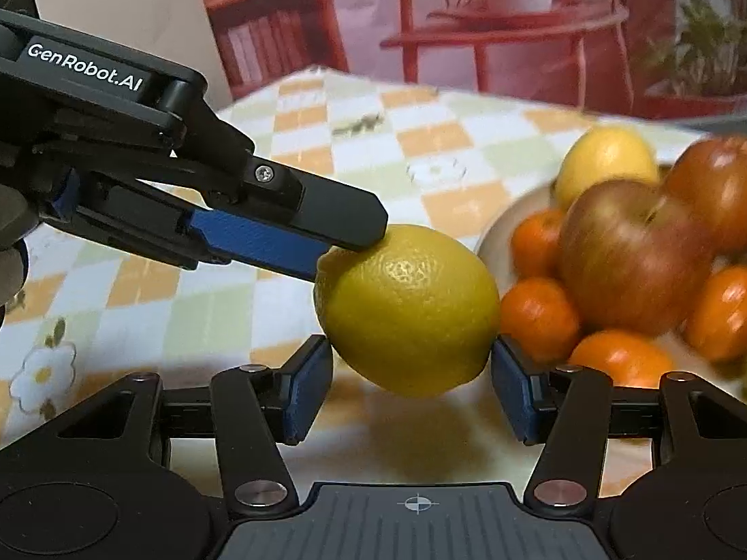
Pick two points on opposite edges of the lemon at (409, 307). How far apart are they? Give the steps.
Real size ≈ 4.5 cm
Edges: (382, 240), (443, 391)
Size in pixels = √((443 - 382)² + (391 - 240)²) = 163 px
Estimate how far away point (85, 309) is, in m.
0.29
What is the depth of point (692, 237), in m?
0.17
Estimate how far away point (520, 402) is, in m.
0.10
